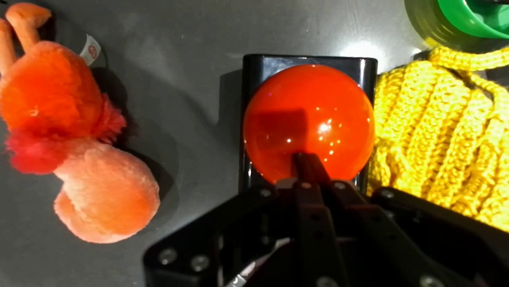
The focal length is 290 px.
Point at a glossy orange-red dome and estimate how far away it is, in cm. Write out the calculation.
Location: (308, 116)
Endpoints: (243, 125), (373, 120)
Span in the image = sqrt((373 - 243)**2 + (125 - 120)**2) = 130 px
True span ~ 8.1 cm
Distance = focal length * true span / span in the image = 290 * 8.1 / 130 = 18.1 cm
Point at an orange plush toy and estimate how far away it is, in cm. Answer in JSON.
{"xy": [64, 120], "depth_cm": 23.0}
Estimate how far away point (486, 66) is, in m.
0.229
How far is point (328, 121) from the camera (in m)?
0.171
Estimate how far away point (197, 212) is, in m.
0.308
